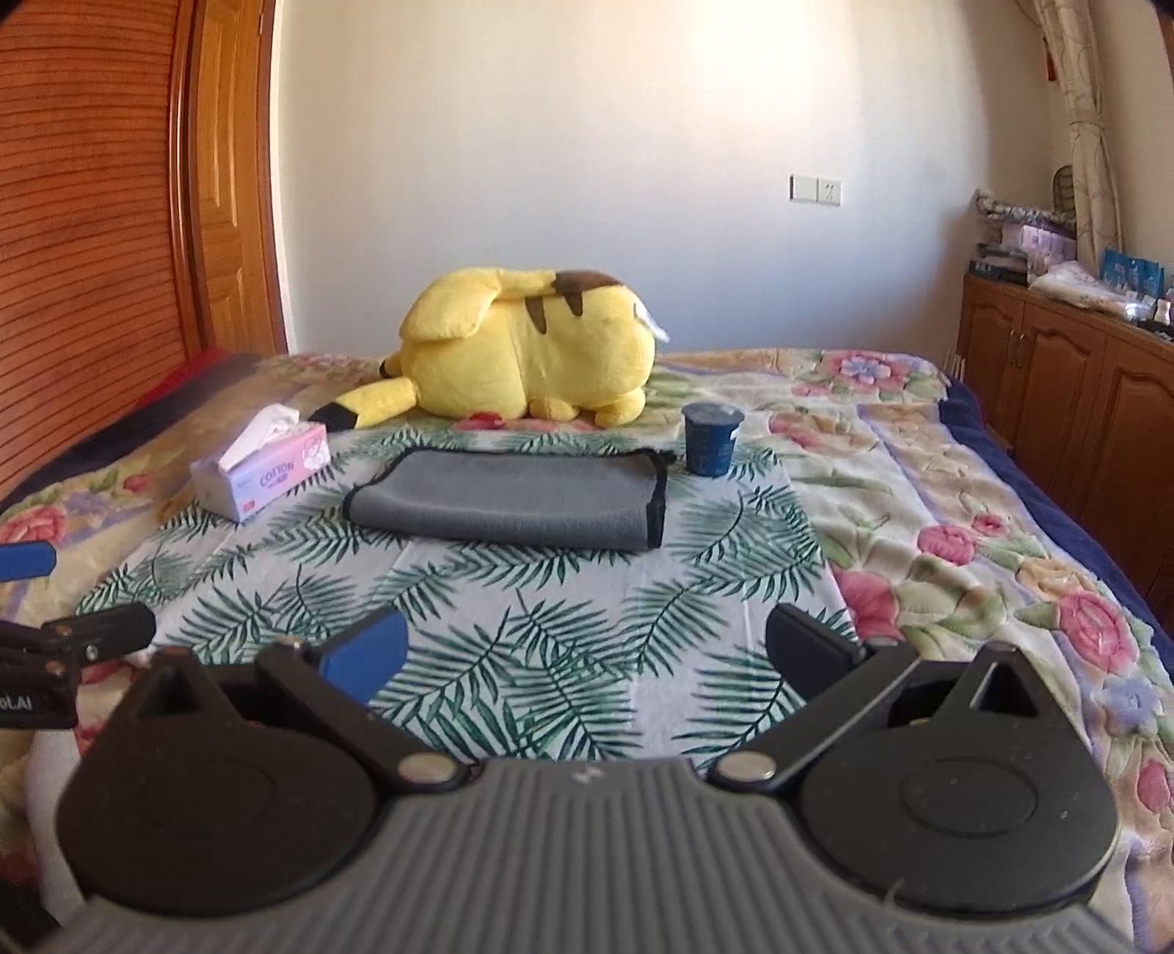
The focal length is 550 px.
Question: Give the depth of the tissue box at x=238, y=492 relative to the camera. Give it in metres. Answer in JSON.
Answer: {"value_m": 0.479}

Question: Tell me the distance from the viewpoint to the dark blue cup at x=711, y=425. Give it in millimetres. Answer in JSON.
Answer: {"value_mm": 556}

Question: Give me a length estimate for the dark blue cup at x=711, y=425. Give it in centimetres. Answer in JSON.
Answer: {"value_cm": 8.0}

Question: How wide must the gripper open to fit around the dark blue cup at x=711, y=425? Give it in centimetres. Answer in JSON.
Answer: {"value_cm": 5.4}

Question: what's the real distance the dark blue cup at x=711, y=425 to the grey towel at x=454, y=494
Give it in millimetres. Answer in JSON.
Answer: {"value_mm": 271}

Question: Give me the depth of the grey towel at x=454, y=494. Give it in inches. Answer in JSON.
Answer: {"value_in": 20.7}

